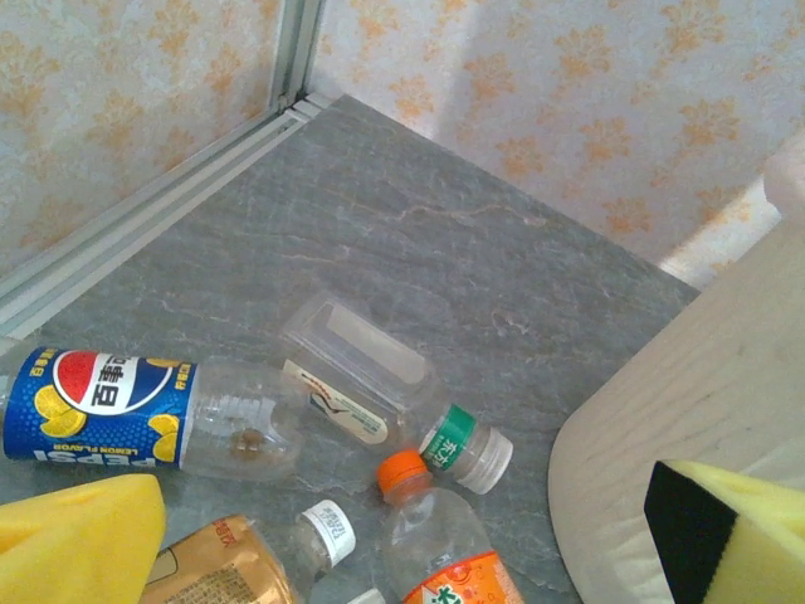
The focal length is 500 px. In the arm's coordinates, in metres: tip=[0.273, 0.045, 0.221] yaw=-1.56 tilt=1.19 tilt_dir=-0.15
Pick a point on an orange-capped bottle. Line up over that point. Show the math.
Orange-capped bottle: at (440, 556)
Where the gripper would land: below the image
Error right in the image ≈ 0.083 m
Error up in the image ≈ 0.032 m
Image right, in the arm's axes = (cos(yaw), sin(yaw)) = (cos(-1.56), sin(-1.56)) = (0.011, -1.000)
Image up, in the arm's axes = (-sin(yaw), cos(yaw)) = (1.000, 0.011)
Move = error right * image right + error up * image up = 0.083 * (0.011, -1.000) + 0.032 * (1.000, 0.011) = (0.033, -0.083) m
New position = tip + move = (0.273, 0.045) + (0.033, -0.083) = (0.306, -0.038) m
Distance to move = sqrt(0.033^2 + (-0.083)^2) = 0.089 m
Lined up already (within 0.02 m)? 0.089 >= 0.02, so no
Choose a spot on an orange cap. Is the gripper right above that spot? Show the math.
Orange cap: at (404, 464)
Where the gripper would land: below the image
Error right in the image ≈ 0.069 m
Error up in the image ≈ 0.084 m
Image right, in the arm's axes = (cos(yaw), sin(yaw)) = (cos(-1.56), sin(-1.56)) = (0.011, -1.000)
Image up, in the arm's axes = (-sin(yaw), cos(yaw)) = (1.000, 0.011)
Move = error right * image right + error up * image up = 0.069 * (0.011, -1.000) + 0.084 * (1.000, 0.011) = (0.085, -0.068) m
New position = tip + move = (0.273, 0.045) + (0.085, -0.068) = (0.358, -0.023) m
Distance to move = sqrt(0.085^2 + (-0.068)^2) = 0.109 m
Lined up (within 0.02 m)? 0.109 >= 0.02, so no
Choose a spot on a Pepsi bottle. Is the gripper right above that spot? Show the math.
Pepsi bottle: at (219, 418)
Where the gripper would land: below the image
Error right in the image ≈ -0.040 m
Error up in the image ≈ 0.085 m
Image right, in the arm's axes = (cos(yaw), sin(yaw)) = (cos(-1.56), sin(-1.56)) = (0.011, -1.000)
Image up, in the arm's axes = (-sin(yaw), cos(yaw)) = (1.000, 0.011)
Move = error right * image right + error up * image up = -0.040 * (0.011, -1.000) + 0.085 * (1.000, 0.011) = (0.085, 0.041) m
New position = tip + move = (0.273, 0.045) + (0.085, 0.041) = (0.358, 0.086) m
Distance to move = sqrt(0.085^2 + 0.041^2) = 0.094 m
Lined up (within 0.02 m)? 0.094 >= 0.02, so no
